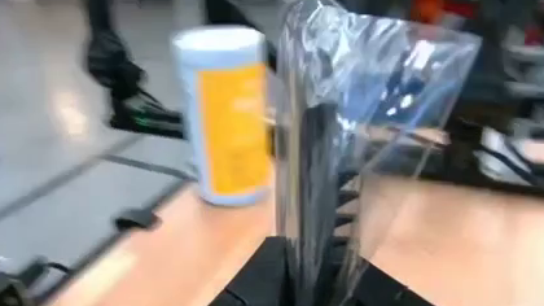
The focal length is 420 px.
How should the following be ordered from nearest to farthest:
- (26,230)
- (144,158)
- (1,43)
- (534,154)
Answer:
(534,154) → (26,230) → (144,158) → (1,43)

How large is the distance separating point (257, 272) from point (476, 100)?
1.676ft

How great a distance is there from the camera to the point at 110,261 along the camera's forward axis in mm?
472

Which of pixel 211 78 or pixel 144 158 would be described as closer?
pixel 211 78

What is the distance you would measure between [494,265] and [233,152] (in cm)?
32.0

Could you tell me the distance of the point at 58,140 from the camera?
310.3 centimetres

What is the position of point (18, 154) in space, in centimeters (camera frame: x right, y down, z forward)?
(-180.1, 1.4, 289.6)

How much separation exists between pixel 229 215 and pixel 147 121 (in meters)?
0.362

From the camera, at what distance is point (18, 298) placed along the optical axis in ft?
1.263

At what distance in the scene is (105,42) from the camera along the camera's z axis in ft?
2.601

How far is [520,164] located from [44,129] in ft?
11.507

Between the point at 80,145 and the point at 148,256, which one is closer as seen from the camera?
the point at 148,256

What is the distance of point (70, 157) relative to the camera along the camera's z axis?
9.280ft

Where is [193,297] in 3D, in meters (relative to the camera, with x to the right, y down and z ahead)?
(-0.080, 0.148, 0.415)

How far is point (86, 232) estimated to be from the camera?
205.1 centimetres

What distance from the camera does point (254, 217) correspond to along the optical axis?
21.26 inches

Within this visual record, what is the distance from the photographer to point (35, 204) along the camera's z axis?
2323 millimetres
